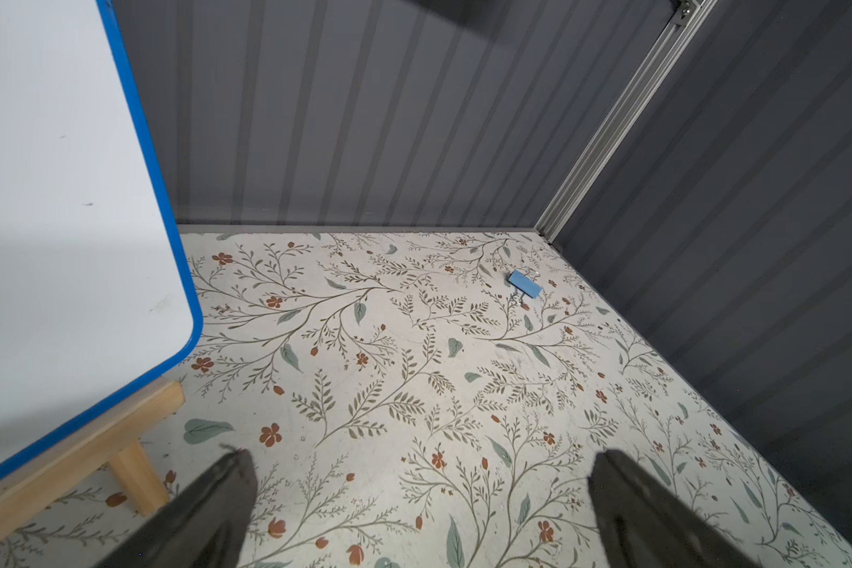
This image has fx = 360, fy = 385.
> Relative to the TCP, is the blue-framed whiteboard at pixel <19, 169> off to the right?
No.
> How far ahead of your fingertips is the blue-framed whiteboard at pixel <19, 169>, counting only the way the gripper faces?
7.4 cm.
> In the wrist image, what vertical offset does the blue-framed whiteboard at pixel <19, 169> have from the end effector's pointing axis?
Up: 5.8 cm.
